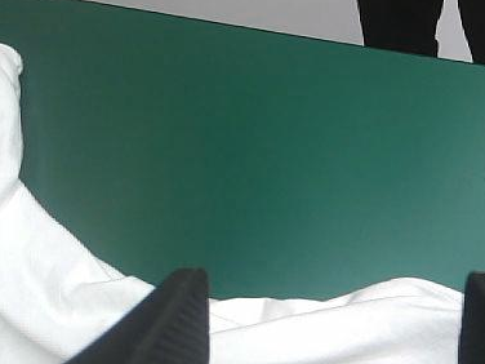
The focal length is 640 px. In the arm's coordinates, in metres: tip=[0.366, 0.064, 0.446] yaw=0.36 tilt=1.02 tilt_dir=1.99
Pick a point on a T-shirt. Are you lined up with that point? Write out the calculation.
T-shirt: at (72, 320)
Spot straight below the gripper: below the image
Gap right in the image ≈ -0.232 m
Gap up in the image ≈ 0.148 m
Image right, in the arm's axes = (cos(yaw), sin(yaw)) = (cos(0.36), sin(0.36)) = (0.936, 0.352)
Image up, in the arm's axes = (-sin(yaw), cos(yaw)) = (-0.352, 0.936)
Move = gap right × image right + gap up × image up = -0.232 × (0.936, 0.352) + 0.148 × (-0.352, 0.936) = (-0.269, 0.057) m
Target = tip + move = (0.366, 0.064) + (-0.269, 0.057) = (0.097, 0.121) m
Distance to move = √((-0.269)² + 0.057²) = 0.275 m
Lined up (within 0.02 m)? 0.275 ≥ 0.02, so no
